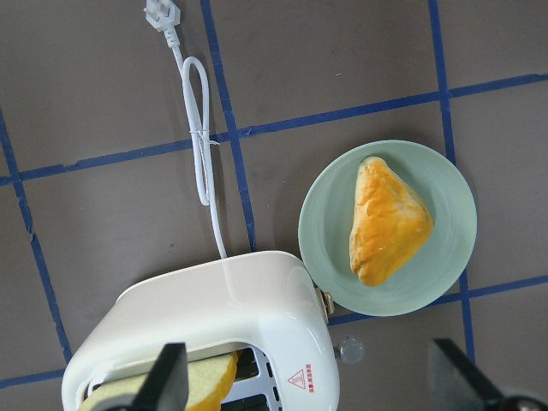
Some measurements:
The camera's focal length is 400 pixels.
* **TCP to the toaster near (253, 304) along tool axis (centimeters):** 16.1
* **side shift to align with the toaster (centimeters; count right as positive):** -3.1
